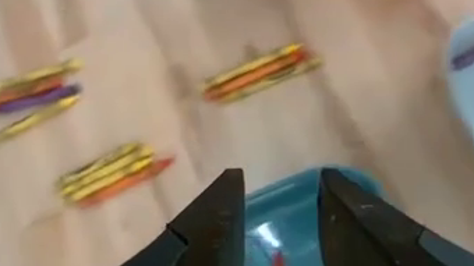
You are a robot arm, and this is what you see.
1. how far in front of the tool tip is the orange-red crayon at column 152, row 170, along the approach
(in cm) Reply in plain English.
Around 25.3 centimetres forward.
